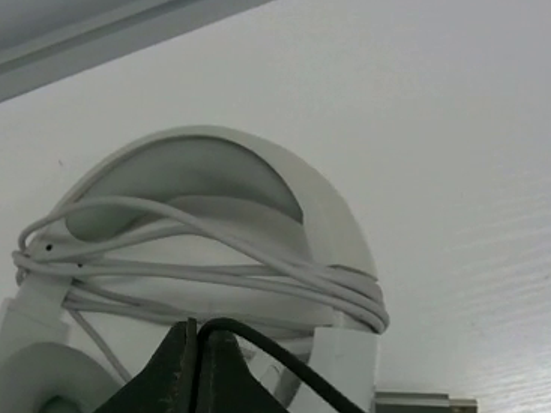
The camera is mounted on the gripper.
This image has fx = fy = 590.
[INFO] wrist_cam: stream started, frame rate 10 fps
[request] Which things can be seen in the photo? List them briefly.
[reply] White headset, wrapped cable, metal plug, black gripper, black cable, white surface
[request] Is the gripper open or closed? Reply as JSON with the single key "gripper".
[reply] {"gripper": "closed"}
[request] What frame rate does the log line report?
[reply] 10 fps
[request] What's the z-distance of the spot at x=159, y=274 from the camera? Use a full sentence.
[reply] Along the camera's viewing axis, the spot at x=159, y=274 is 12.1 inches out.
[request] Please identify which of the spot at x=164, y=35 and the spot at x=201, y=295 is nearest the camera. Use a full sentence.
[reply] In the depth comparison of the spot at x=164, y=35 and the spot at x=201, y=295, the closer one is the spot at x=201, y=295.
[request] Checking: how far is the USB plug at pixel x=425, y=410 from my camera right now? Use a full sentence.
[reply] Seen from the camera, the USB plug at pixel x=425, y=410 lies at a depth of 10.4 inches.
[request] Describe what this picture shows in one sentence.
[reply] A white headset with its cable wound around it lies on a white surface, with dark gripper fingers and a black cable in front of it at the bottom of the view.
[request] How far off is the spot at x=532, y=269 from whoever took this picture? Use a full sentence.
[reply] The estimated depth of the spot at x=532, y=269 from the camera is 11.2 inches.
